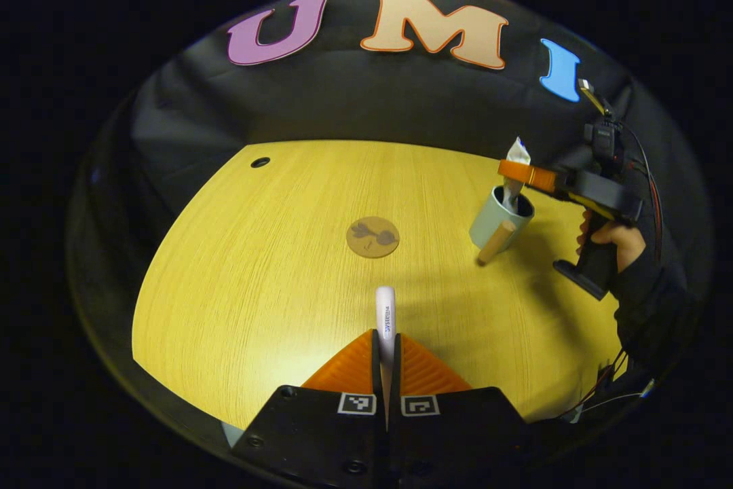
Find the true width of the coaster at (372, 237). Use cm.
8.1 cm

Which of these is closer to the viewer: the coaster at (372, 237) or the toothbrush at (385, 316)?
the toothbrush

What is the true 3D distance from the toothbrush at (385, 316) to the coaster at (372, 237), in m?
0.196 m

